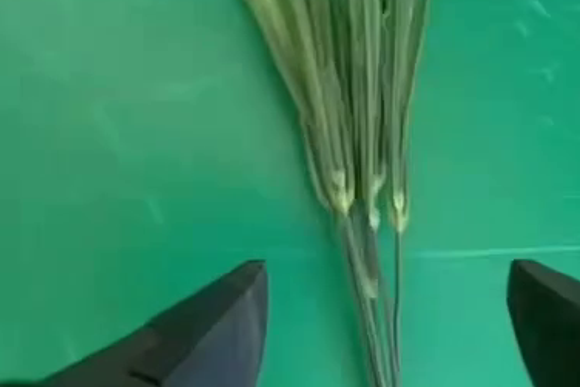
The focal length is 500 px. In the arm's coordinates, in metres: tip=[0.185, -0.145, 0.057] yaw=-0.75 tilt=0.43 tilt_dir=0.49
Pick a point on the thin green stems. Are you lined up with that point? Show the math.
Thin green stems: pixel (364, 159)
Going straight down, the gripper lands at: (344, 265)
Gap right in the picture ≈ 0.006 m
Gap up in the picture ≈ 0.034 m
Picture right, in the arm's axes = (cos(yaw), sin(yaw)) = (cos(-0.75), sin(-0.75)) = (0.732, -0.682)
Picture up, in the arm's axes = (-sin(yaw), cos(yaw)) = (0.682, 0.732)
Move = gap right × picture right + gap up × picture up = 0.006 × (0.732, -0.682) + 0.034 × (0.682, 0.732) = (0.028, 0.021) m
Target = tip + move = (0.185, -0.145) + (0.028, 0.021) = (0.213, -0.124) m
Distance to move = √(0.028² + 0.021²) = 0.035 m
Lined up (within 0.02 m)? 0.035 ≥ 0.02, so no
